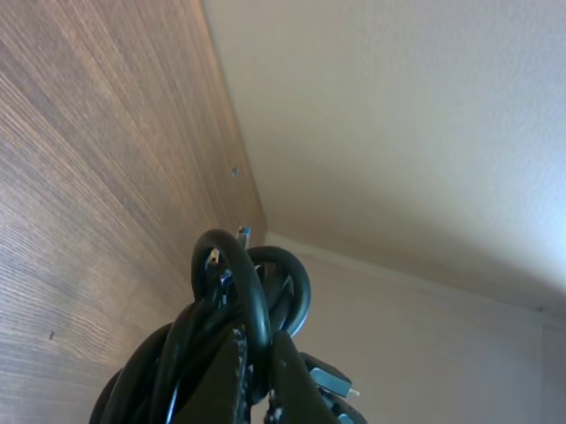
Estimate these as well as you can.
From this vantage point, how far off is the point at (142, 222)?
approximately 16.6 in

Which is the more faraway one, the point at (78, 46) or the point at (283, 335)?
the point at (78, 46)

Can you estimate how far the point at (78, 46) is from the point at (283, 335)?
approximately 11.4 in

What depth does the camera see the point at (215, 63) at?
approximately 19.1 in

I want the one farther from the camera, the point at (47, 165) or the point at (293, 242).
the point at (293, 242)

